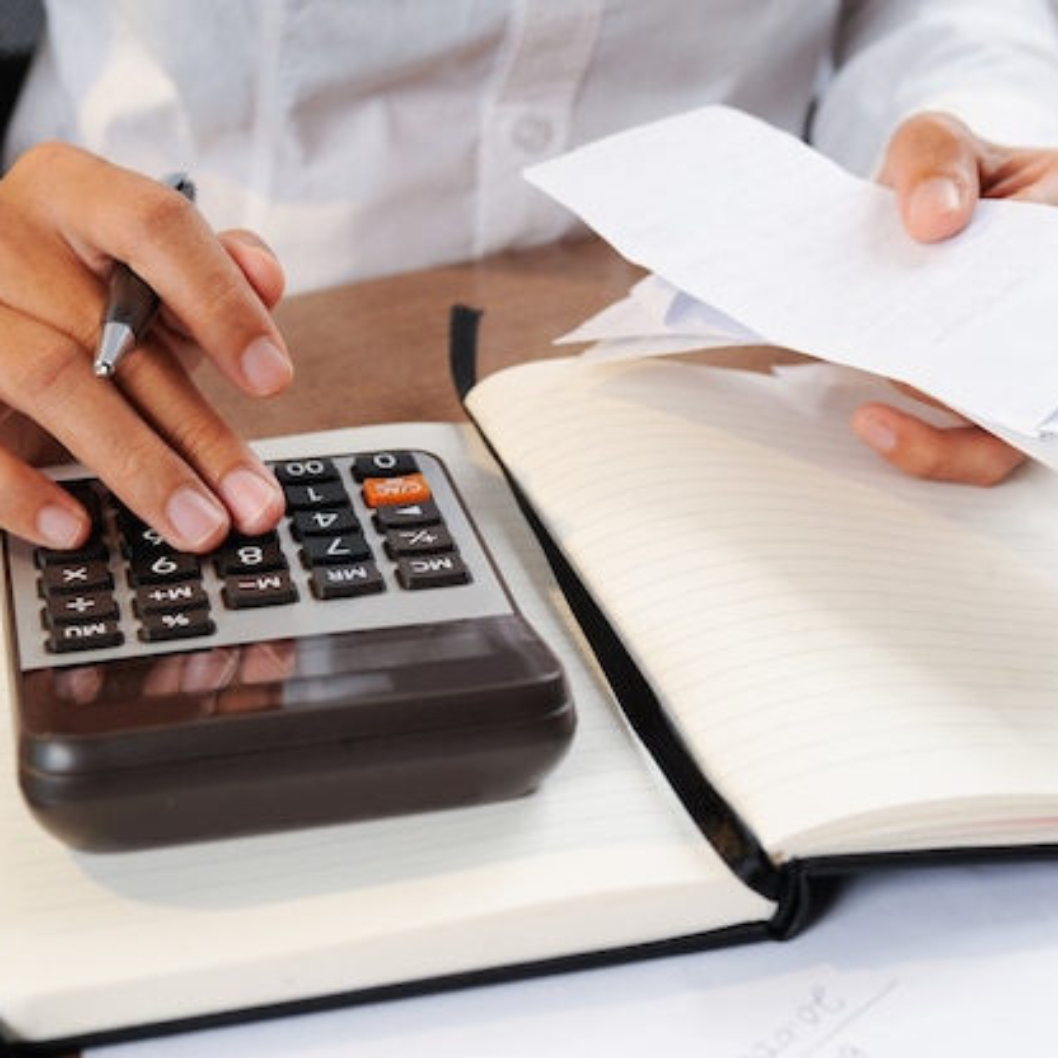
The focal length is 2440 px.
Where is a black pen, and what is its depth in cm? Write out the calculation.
Pixel: (130, 306)
Opposite edges: (100, 377), (184, 174)
Apparent span = sqrt((184 - 100)^2 + (377 - 174)^2) = 220 px
Real span ≈ 4.8 cm
Distance from the camera = focal length * real span / apparent span = 2440 * 4.8 / 220 = 53.2 cm
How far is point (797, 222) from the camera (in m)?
0.599
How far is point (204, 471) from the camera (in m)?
0.518
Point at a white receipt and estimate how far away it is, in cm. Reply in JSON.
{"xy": [916, 306], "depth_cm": 54.7}
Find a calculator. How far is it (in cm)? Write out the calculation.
Pixel: (278, 665)
Opposite edges: (19, 690), (537, 639)
Apparent span = sqrt((537 - 19)^2 + (690 - 639)^2) = 521 px
Real span ≈ 9.8 cm
Distance from the camera = focal length * real span / apparent span = 2440 * 9.8 / 521 = 45.9 cm
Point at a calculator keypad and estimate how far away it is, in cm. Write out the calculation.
Pixel: (260, 578)
Opposite edges: (11, 609), (479, 537)
Apparent span = sqrt((479 - 11)^2 + (609 - 537)^2) = 474 px
Real span ≈ 9.5 cm
Distance from the camera = focal length * real span / apparent span = 2440 * 9.5 / 474 = 48.9 cm
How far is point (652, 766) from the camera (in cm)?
47.8
